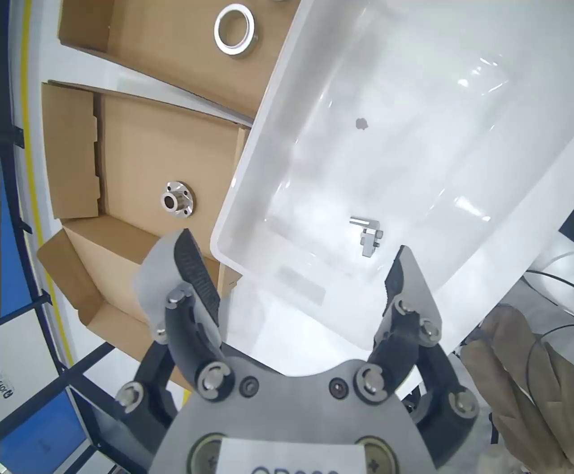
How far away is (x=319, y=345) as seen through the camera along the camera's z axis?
1.172ft

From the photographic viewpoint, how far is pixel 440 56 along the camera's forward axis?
0.182 m

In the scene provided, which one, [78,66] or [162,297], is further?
[78,66]

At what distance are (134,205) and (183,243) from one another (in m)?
0.307

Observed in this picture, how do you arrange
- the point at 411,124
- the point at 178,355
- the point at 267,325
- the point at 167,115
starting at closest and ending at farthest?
the point at 178,355 < the point at 411,124 < the point at 167,115 < the point at 267,325

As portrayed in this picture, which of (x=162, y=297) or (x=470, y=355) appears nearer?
(x=162, y=297)

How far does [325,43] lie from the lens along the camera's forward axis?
0.663 feet

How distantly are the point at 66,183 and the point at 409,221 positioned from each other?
1.626 ft

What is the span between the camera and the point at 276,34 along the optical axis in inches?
8.08

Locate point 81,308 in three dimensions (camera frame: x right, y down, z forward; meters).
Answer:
(-0.422, 0.143, 0.422)

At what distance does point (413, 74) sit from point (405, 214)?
0.457ft

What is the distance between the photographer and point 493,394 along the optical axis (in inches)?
21.43

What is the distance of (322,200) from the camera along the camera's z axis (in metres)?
0.262

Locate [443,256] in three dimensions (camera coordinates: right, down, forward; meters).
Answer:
(0.194, 0.020, 0.255)

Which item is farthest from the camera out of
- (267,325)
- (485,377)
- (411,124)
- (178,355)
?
(485,377)

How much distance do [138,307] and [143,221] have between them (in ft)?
0.555

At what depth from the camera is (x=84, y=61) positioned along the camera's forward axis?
0.896 ft

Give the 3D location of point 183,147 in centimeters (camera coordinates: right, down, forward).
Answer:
(-13.4, -12.2, 28.0)

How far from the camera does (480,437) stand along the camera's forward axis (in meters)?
0.819

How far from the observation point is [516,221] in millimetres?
218

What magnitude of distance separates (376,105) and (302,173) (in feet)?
0.332

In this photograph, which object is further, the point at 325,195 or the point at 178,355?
the point at 325,195

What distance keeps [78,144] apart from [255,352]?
448 millimetres
